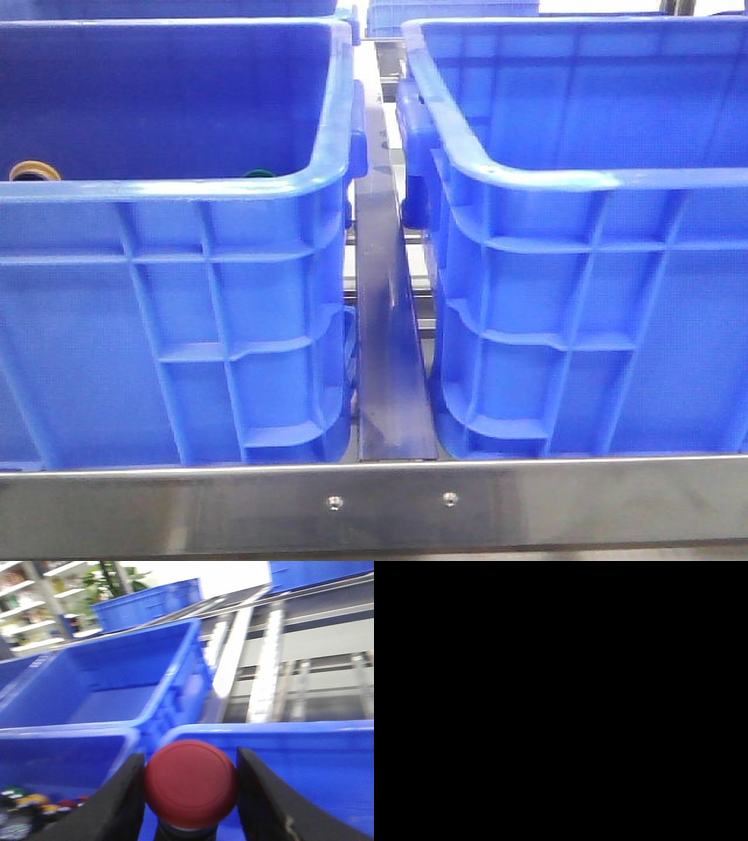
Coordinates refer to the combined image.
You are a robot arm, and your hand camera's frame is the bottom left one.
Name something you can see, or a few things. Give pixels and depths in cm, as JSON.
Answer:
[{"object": "empty blue box", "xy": [292, 729], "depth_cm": 31.9}, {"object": "dark red button", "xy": [191, 780], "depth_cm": 9.6}]

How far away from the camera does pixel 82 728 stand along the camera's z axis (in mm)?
468

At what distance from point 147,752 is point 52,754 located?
0.204 meters

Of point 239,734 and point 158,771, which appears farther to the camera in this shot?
point 239,734

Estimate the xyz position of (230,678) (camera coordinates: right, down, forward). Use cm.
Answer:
(10.8, -3.6, 68.6)

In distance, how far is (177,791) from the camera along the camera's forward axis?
9.4 centimetres

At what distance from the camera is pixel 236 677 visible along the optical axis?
746mm

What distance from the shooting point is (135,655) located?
75.3cm

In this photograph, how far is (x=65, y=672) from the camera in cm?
81.5

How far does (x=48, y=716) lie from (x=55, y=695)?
0.059 meters

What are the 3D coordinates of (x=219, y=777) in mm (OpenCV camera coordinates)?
(12, 29, 99)

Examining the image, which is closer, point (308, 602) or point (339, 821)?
point (339, 821)

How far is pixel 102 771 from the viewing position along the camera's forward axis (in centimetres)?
51.1

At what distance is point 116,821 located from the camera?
0.074m

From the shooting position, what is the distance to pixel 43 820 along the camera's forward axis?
52.8 cm

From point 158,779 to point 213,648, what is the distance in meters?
0.786

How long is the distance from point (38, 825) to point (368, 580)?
991 millimetres
